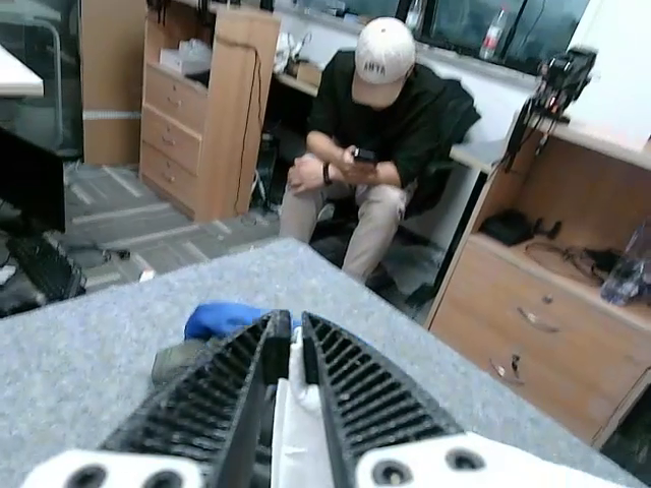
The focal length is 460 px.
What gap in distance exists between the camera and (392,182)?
1462 millimetres

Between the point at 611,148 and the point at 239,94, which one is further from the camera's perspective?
the point at 239,94

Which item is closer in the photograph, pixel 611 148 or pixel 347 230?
pixel 611 148

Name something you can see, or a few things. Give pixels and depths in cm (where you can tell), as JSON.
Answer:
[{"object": "seated person", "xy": [376, 122], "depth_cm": 142.4}, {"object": "white shirt", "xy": [290, 417]}, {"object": "crumpled blue shirt", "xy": [229, 318]}]

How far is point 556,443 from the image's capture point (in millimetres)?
553

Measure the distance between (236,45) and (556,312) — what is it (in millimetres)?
1565

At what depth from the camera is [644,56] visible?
55.21 inches

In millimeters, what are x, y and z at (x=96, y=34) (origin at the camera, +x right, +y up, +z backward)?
(-1041, 990, -2241)

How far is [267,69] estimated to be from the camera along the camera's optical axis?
208.0 centimetres

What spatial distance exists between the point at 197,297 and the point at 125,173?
223.1cm

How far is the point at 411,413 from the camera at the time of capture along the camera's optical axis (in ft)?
0.286

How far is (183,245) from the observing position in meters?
2.053

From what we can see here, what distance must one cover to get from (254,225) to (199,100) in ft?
2.082

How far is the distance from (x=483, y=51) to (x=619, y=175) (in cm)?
86.7

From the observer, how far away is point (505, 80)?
1.782m

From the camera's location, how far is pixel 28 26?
210.7 centimetres

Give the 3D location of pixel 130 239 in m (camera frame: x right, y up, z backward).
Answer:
(-0.801, -0.002, -2.050)

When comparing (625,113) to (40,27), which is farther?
(40,27)
